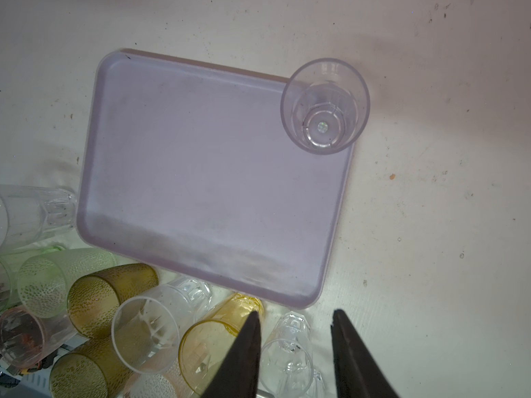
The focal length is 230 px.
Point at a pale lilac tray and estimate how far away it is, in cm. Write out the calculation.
Pixel: (197, 173)
Edges: (86, 148), (340, 204)
Size in the image = sqrt((340 - 86)**2 + (204 - 148)**2) = 260 px
Actual size ~ 38.2 cm
Distance = focal length * actual size / size in the image = 230 * 38.2 / 260 = 33.8 cm
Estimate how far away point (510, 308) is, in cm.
28.3
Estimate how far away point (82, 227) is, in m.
0.35
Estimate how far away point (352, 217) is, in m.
0.30
